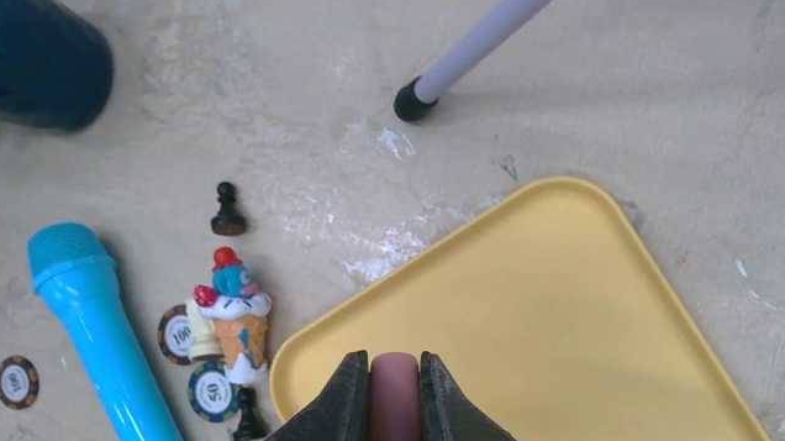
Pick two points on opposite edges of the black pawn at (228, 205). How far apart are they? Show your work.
Real span ≈ 3.4 cm
Edges: (228, 183), (228, 235)
Span in the image = 235 − 183 = 52 px
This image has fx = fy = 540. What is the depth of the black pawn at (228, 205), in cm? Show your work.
Depth = focal length × real span ÷ span in the image = 540 × 3.4 ÷ 52 = 35.3 cm
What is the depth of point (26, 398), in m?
0.390
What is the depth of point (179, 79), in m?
0.351
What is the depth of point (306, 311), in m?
0.328
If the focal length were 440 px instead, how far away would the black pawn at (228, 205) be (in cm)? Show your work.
Depth = focal length × real span ÷ span in the image = 440 × 3.4 ÷ 52 = 28.8 cm
